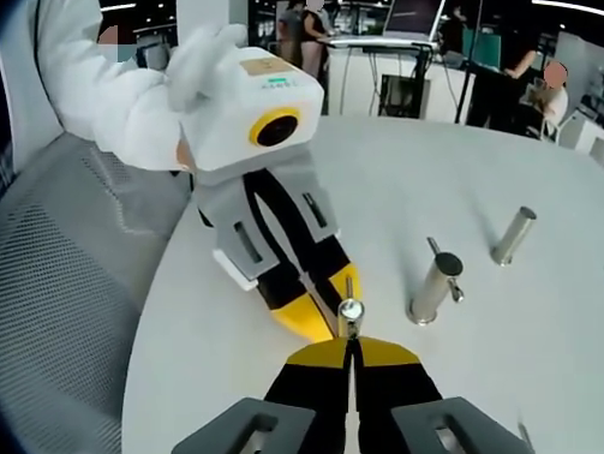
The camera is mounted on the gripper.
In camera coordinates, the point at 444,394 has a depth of 12.8 centimeters.
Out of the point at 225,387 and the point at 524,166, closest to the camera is the point at 225,387.
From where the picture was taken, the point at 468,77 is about 126.9 centimeters away.
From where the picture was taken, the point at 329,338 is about 14.3 centimeters away.
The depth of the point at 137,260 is 23.8 centimeters.
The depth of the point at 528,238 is 21.9 centimeters.
